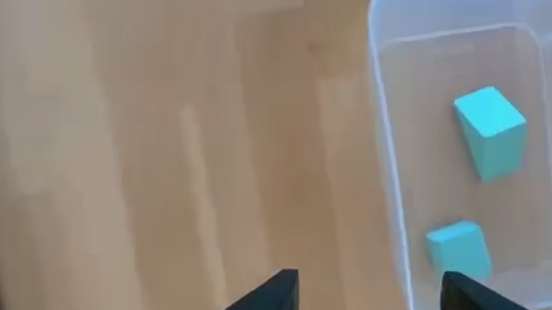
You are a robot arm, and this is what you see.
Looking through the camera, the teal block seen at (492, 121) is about ten inches away.
